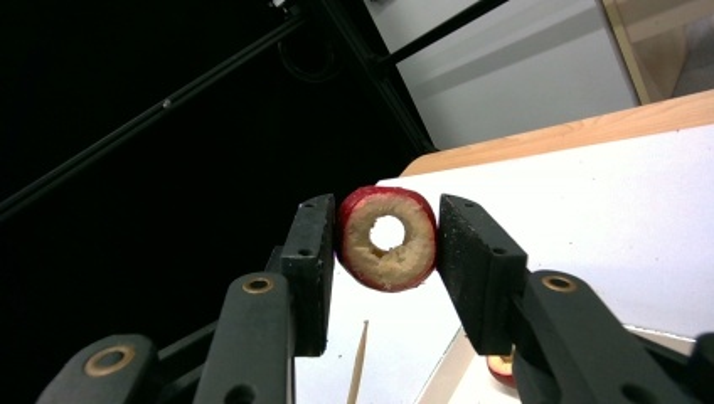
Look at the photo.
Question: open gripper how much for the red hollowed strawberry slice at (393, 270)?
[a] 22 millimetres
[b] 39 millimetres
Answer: [a]

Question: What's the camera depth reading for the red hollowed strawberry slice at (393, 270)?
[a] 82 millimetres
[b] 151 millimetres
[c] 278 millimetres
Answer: [a]

